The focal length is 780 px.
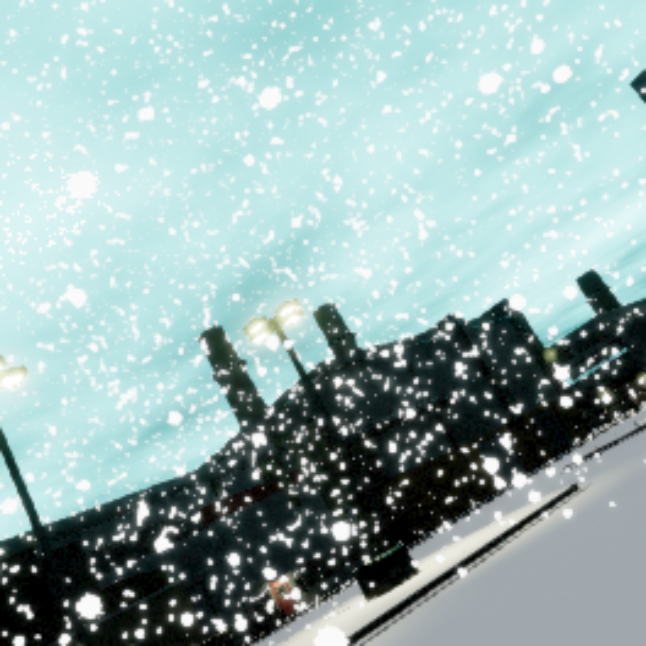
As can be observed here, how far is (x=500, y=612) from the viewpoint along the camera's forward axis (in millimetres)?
11562

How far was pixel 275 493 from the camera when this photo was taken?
54.1m

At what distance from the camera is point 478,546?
70.0ft

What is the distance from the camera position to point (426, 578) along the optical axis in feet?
68.3

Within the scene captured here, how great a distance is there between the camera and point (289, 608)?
164 feet

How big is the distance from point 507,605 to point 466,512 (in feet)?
166

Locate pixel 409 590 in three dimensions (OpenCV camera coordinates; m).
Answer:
(2.21, 6.93, 20.04)

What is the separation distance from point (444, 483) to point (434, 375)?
11066 millimetres

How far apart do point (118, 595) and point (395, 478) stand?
3201 centimetres

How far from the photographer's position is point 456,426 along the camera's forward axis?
70143mm

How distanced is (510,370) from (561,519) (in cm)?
6179

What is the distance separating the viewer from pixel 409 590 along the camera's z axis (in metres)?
20.0

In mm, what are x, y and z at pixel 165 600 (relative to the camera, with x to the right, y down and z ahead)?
(-5904, 10414, 28957)

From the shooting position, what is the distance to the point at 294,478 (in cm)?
5579

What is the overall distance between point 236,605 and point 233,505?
21.4 ft

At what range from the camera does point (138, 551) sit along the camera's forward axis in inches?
1815

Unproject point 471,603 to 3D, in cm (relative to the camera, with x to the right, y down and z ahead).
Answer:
(267, 512, 1418)

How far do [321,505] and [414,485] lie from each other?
1032 cm
